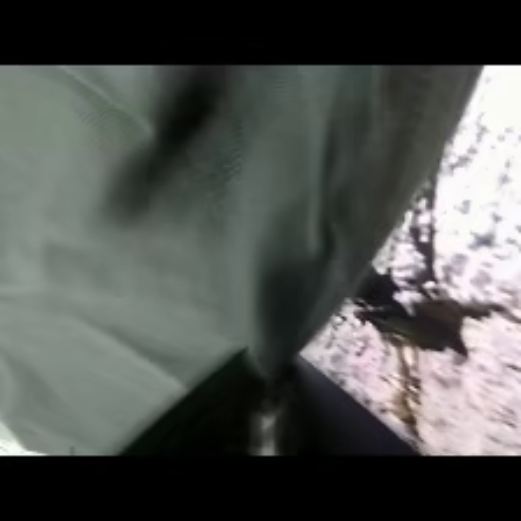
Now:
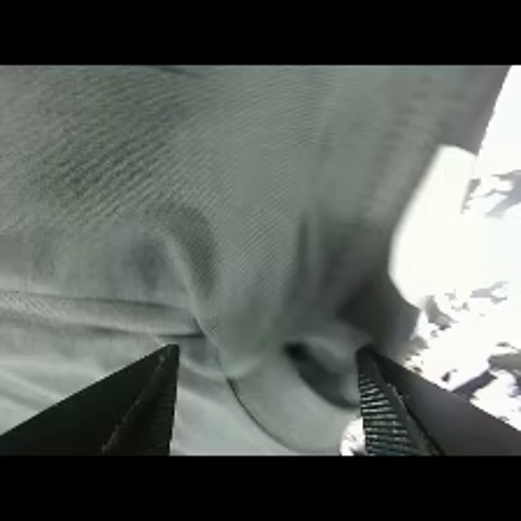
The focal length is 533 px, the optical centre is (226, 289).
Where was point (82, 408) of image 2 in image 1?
on the gripper
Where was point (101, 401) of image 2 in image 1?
on the gripper
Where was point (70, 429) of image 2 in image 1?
on the gripper
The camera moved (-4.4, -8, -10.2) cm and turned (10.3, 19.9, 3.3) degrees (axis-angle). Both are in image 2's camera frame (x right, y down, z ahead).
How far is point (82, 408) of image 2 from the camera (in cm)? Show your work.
Same point in image 1: it moves with the camera, so can't triangulate
Depth ≈ 12.2 cm
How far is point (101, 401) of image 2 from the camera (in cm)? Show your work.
Same point in image 1: it moves with the camera, so can't triangulate
Depth ≈ 12.7 cm
